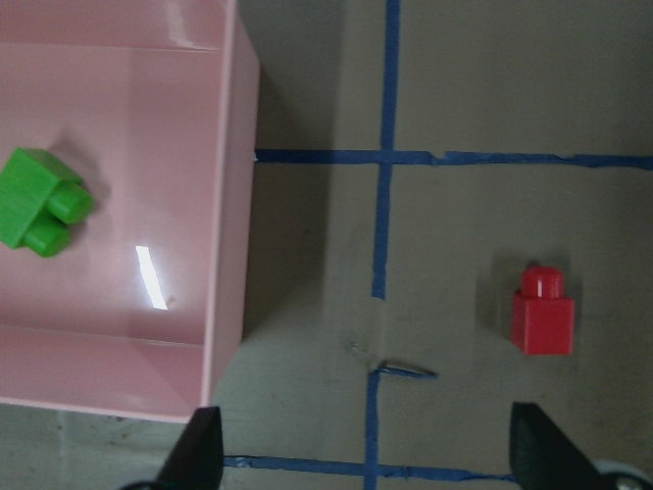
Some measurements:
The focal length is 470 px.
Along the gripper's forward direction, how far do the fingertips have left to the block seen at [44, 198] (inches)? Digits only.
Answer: 6.9
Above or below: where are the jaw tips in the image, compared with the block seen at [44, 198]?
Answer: below
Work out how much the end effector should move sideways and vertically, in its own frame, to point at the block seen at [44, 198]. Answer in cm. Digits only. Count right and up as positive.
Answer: -20.9, 7.1
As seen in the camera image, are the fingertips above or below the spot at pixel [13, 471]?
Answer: above
